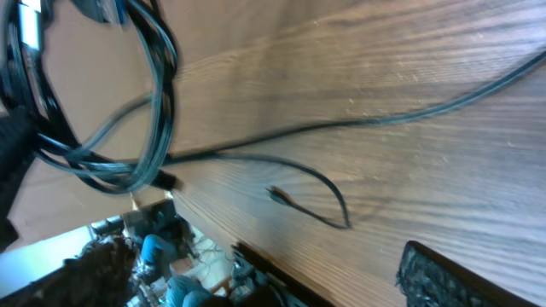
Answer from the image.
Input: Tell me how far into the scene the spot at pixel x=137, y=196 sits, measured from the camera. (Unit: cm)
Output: 83.0 centimeters.
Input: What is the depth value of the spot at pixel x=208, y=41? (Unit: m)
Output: 0.457 meters.
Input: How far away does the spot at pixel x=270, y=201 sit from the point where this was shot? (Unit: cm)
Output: 43.9 centimeters.
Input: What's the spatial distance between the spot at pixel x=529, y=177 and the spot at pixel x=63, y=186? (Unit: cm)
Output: 88.4 centimeters.
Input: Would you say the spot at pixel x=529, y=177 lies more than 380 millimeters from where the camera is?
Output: No.
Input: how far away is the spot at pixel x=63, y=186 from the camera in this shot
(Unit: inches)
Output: 27.9 inches.
